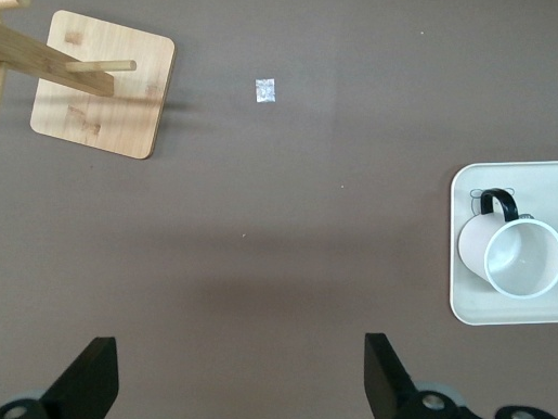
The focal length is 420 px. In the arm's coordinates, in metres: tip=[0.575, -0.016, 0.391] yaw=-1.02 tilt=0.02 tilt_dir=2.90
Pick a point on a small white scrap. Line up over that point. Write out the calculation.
Small white scrap: at (264, 89)
Going straight down, the gripper lands at: (266, 203)
Gap right in the image ≈ 0.001 m
Gap up in the image ≈ 0.149 m
Image right, in the arm's axes = (cos(yaw), sin(yaw)) = (cos(-1.02), sin(-1.02)) = (0.523, -0.852)
Image up, in the arm's axes = (-sin(yaw), cos(yaw)) = (0.852, 0.523)
Move = gap right × image right + gap up × image up = 0.001 × (0.523, -0.852) + 0.149 × (0.852, 0.523) = (0.127, 0.077) m
Goal = tip + move = (0.575, -0.016) + (0.127, 0.077) = (0.702, 0.061) m
Length of the move = √(0.127² + 0.077²) = 0.149 m
Lined up already (within 0.02 m)? 0.149 ≥ 0.02, so no
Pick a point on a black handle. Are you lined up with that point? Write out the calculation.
Black handle: at (506, 200)
Going straight down, the gripper lands at: (266, 203)
Gap right in the image ≈ 0.284 m
Gap up in the image ≈ 0.009 m
Image right, in the arm's axes = (cos(yaw), sin(yaw)) = (cos(-1.02), sin(-1.02)) = (0.523, -0.852)
Image up, in the arm's axes = (-sin(yaw), cos(yaw)) = (0.852, 0.523)
Move = gap right × image right + gap up × image up = 0.284 × (0.523, -0.852) + 0.009 × (0.852, 0.523) = (0.156, -0.237) m
Goal = tip + move = (0.575, -0.016) + (0.156, -0.237) = (0.731, -0.253) m
Length of the move = √(0.156² + (-0.237)²) = 0.284 m
Lined up (within 0.02 m)? 0.284 ≥ 0.02, so no
